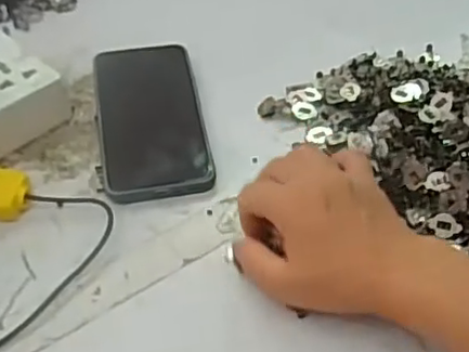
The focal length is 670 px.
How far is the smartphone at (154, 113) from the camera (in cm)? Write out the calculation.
Opposite edges: (141, 47), (160, 199)
Actual span across the line of sight ~ 11.8 cm
Apparent span = sqrt((160 - 141)**2 + (199 - 47)**2) = 153 px
Depth = focal length * actual span / apparent span = 670 * 11.8 / 153 = 51.7 cm
